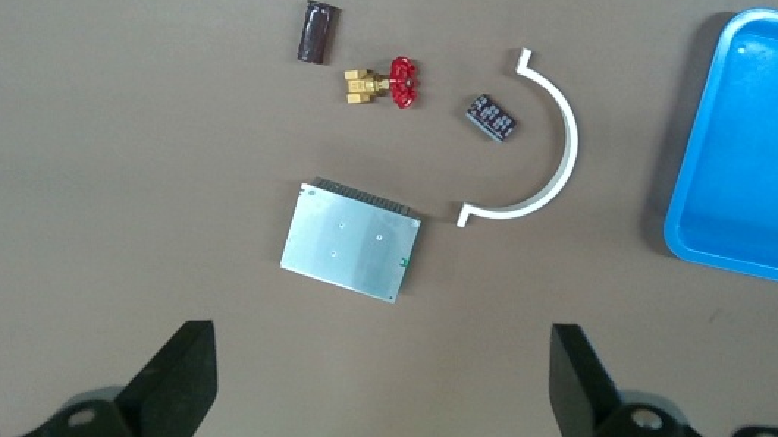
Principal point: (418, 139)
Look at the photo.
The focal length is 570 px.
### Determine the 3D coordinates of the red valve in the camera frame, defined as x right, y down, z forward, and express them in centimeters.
(-1.6, -5.8, 56.4)

